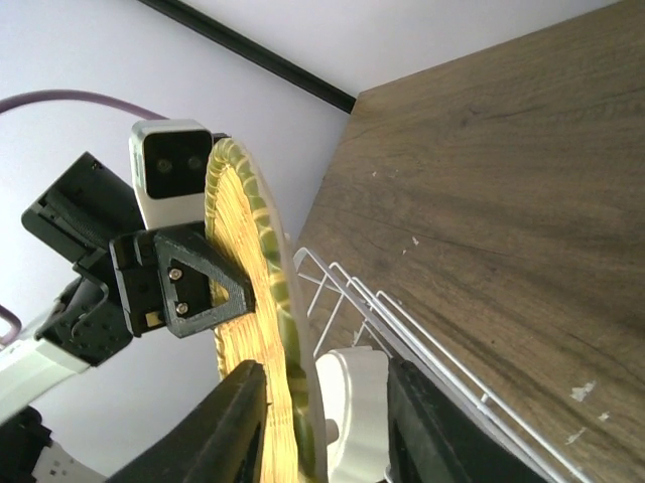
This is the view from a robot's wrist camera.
To bring the tool in line with the rack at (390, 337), nudge it right.
The depth of the rack is 39.2 cm.
